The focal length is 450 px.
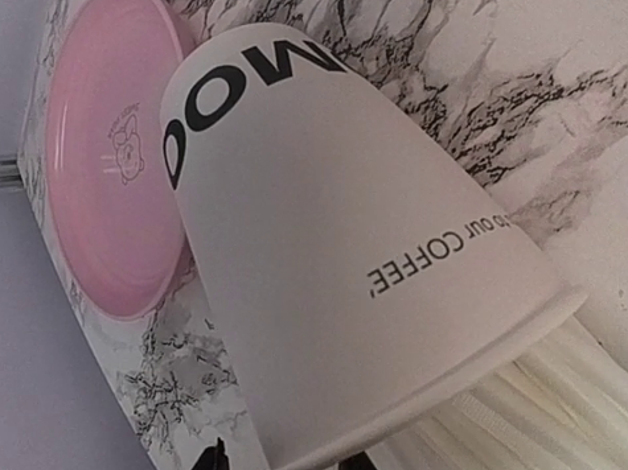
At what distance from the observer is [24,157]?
1.374 ft

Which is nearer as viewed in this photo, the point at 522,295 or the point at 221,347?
the point at 522,295

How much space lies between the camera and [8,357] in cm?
33.8

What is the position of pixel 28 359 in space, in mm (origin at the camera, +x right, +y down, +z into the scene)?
(-267, 119, 348)

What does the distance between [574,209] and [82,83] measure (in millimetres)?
298

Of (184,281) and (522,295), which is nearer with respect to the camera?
(522,295)

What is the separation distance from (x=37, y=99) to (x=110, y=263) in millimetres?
234

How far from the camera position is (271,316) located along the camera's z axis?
83 mm

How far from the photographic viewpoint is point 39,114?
37.4 cm

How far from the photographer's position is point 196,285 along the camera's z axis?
23.0 cm

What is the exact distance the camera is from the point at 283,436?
75 mm

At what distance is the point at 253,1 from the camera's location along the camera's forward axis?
17.8 cm

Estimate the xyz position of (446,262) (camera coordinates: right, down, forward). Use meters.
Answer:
(0.022, 0.005, 0.074)

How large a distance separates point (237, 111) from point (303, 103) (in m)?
0.016

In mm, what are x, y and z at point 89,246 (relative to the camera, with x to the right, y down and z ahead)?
(-156, 8, 284)

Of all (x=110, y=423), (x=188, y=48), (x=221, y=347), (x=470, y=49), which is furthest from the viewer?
(x=110, y=423)

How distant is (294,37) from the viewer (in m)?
0.117

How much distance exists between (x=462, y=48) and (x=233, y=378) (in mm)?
186

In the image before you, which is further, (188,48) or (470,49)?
(188,48)

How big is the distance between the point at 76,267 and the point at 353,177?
0.264 metres

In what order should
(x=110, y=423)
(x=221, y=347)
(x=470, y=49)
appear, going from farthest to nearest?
1. (x=110, y=423)
2. (x=221, y=347)
3. (x=470, y=49)

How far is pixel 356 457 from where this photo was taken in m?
0.084
